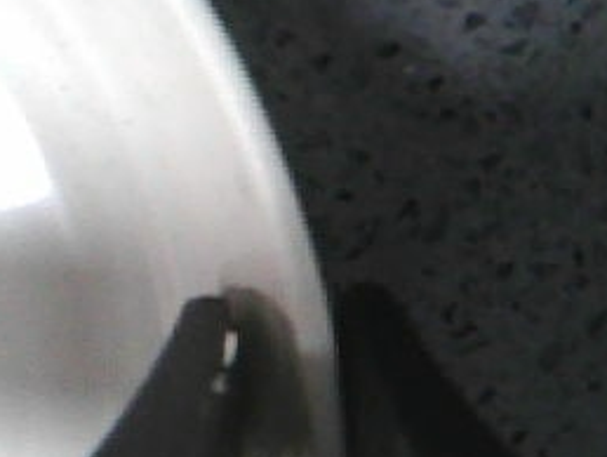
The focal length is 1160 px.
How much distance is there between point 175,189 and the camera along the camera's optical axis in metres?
0.115

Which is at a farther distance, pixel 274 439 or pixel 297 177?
pixel 297 177

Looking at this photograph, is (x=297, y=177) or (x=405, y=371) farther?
(x=297, y=177)

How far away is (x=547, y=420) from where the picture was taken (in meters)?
0.140

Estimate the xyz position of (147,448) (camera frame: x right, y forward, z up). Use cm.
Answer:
(-1.1, 8.7, -1.6)

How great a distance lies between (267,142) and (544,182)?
4.4cm

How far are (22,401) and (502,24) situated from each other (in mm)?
68

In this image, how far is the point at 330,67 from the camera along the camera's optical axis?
130 mm

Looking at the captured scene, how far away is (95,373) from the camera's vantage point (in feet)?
0.431

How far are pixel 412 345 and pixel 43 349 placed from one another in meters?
0.048

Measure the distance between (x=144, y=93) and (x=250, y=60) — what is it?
0.022m

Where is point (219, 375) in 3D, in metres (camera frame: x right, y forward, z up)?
(-0.007, 0.098, -0.012)

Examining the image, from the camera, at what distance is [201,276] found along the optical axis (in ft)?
0.386

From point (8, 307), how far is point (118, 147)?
0.083 feet

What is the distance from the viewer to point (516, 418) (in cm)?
14.0

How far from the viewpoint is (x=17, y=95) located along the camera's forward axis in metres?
0.121

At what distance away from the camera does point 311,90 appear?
0.131m

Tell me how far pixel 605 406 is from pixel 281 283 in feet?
0.175

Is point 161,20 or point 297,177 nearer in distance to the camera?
point 161,20

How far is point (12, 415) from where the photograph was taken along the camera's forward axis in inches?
5.31

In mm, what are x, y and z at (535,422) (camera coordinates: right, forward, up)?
(27, 140, -22)
